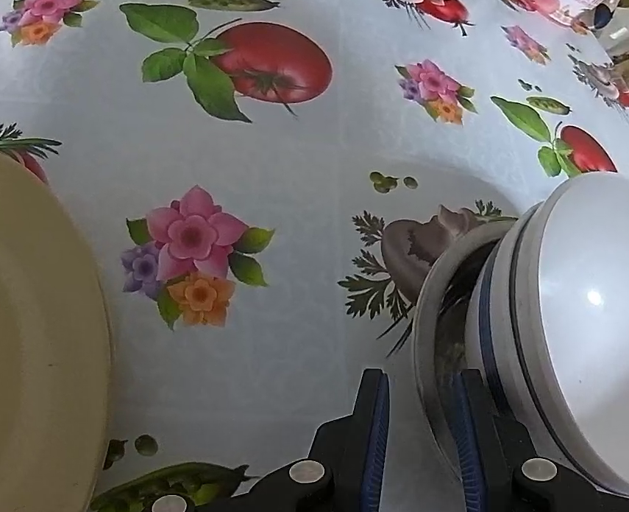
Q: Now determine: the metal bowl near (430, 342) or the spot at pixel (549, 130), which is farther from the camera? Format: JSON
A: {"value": "spot at pixel (549, 130)"}
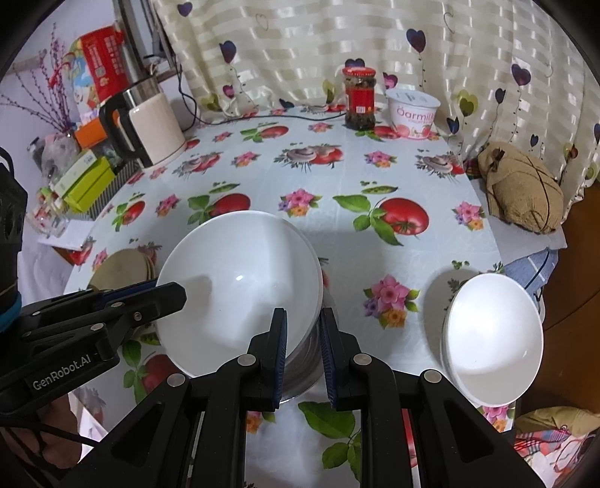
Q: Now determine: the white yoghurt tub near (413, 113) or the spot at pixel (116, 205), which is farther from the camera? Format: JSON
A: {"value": "spot at pixel (116, 205)"}
